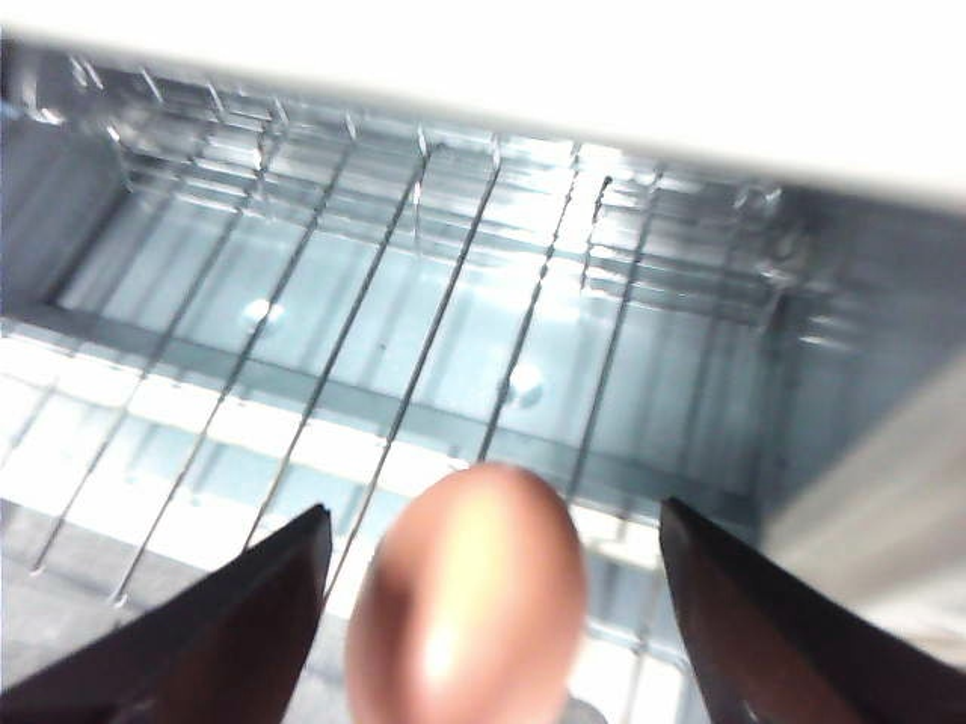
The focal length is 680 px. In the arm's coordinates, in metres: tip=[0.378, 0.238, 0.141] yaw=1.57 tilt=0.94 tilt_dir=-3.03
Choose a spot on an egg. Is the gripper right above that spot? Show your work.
Egg: at (468, 604)
Where the gripper would land: (500, 523)
Error right in the image ≈ -0.004 m
Error up in the image ≈ -0.015 m
Image right, in the arm's axes = (cos(yaw), sin(yaw)) = (cos(1.57), sin(1.57)) = (0.001, 1.000)
Image up, in the arm's axes = (-sin(yaw), cos(yaw)) = (-1.000, 0.001)
Move = error right × image right + error up × image up = -0.004 × (0.001, 1.000) + (-0.015) × (-1.000, 0.001) = (0.015, -0.004) m
New position = tip + move = (0.378, 0.238) + (0.015, -0.004) = (0.393, 0.234) m
Distance to move = √(0.015² + (-0.004)²) = 0.016 m
Lined up (within 0.02 m)? 0.016 < 0.02, so yes
